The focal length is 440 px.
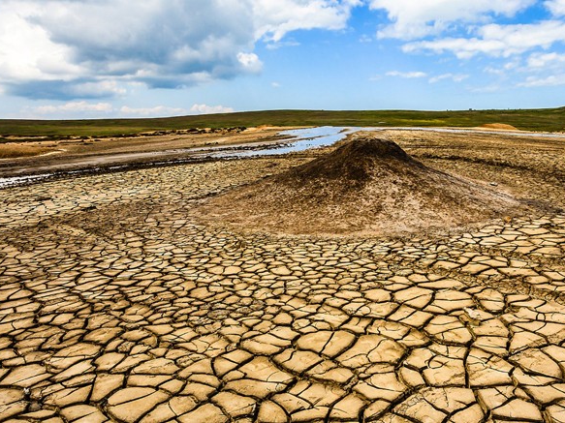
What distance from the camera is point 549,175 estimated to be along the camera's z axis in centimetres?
1233

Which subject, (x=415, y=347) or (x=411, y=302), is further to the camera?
(x=411, y=302)

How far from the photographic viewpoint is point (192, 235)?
7664mm

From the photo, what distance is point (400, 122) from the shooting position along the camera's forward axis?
206ft

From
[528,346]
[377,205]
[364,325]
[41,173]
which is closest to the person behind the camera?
[528,346]

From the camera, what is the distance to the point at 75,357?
3819 millimetres

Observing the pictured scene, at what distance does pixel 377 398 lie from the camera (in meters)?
2.86

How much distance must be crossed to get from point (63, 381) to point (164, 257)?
9.98 ft

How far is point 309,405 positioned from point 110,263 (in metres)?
4.27

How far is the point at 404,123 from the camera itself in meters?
60.4

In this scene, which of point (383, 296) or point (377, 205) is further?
point (377, 205)

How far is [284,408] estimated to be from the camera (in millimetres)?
2870

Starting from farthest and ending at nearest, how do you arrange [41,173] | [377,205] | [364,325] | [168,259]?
[41,173]
[377,205]
[168,259]
[364,325]

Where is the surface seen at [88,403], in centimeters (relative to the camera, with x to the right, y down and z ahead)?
(-126, 128, 317)

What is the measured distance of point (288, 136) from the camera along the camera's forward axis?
127ft

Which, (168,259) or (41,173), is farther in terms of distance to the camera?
(41,173)

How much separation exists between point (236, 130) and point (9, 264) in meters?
47.0

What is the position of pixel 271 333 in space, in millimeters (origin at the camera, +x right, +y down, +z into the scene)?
(-77, 1072, 3921)

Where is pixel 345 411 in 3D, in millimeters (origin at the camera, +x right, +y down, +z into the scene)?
(407, 1278, 2768)

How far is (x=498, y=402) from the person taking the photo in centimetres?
267

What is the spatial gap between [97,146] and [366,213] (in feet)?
103

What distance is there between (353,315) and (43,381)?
2.46m

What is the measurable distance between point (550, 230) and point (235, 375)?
568 cm
